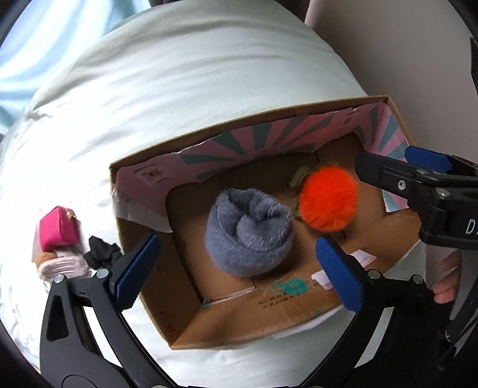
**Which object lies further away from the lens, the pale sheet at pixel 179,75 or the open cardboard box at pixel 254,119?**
the pale sheet

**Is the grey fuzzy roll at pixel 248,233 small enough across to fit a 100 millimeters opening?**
yes

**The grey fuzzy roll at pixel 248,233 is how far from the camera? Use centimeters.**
about 13.7 centimeters

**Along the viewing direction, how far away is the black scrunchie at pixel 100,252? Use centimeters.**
about 17.2 centimeters

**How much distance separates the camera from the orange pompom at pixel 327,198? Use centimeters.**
about 15.7 centimeters

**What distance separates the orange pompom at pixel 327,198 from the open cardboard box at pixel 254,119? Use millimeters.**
about 99 millimeters

